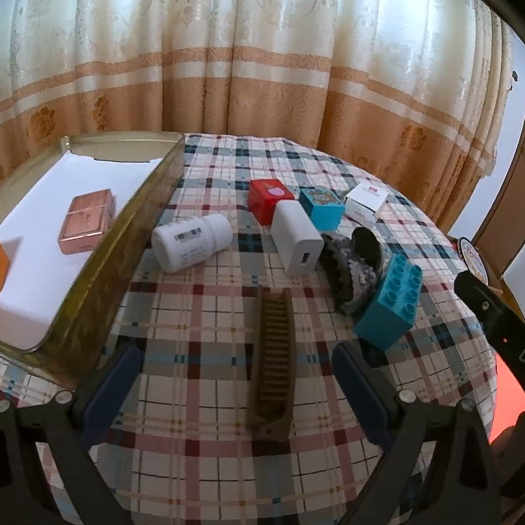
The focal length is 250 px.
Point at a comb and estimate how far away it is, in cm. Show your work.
Location: (274, 364)
Edge pixels: (251, 362), (296, 366)
Size in pixels = √((296 − 251)² + (366 − 362)²) = 45 px
Actual size ≈ 2.5 cm
Depth = focal length × actual size / size in pixels = 250 × 2.5 / 45 = 13.9 cm
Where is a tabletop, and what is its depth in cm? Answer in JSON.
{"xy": [202, 465], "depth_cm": 9.8}
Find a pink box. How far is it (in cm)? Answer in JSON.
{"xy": [89, 219], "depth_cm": 17.6}
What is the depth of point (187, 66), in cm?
33.4
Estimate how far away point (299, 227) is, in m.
0.174
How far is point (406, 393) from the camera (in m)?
0.063
